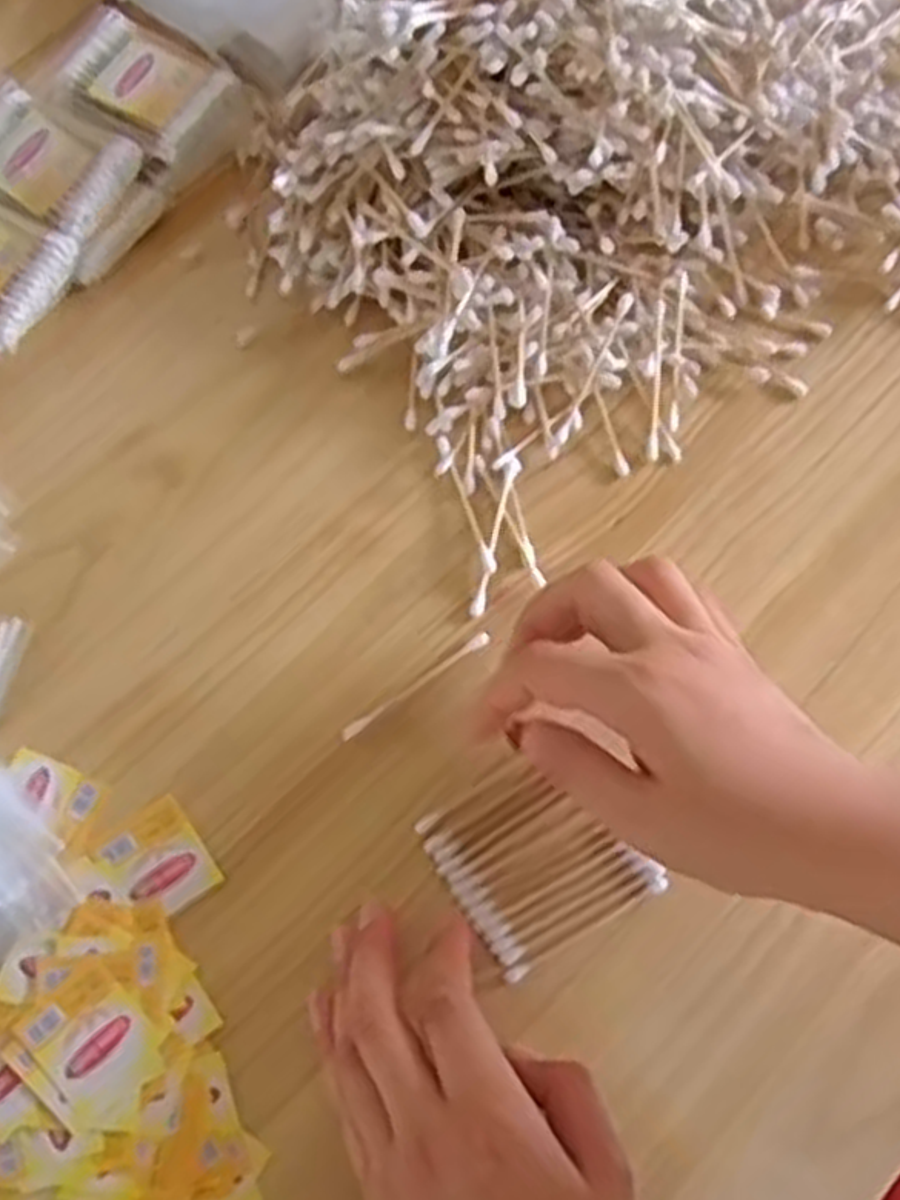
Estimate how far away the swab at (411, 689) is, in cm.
45.8
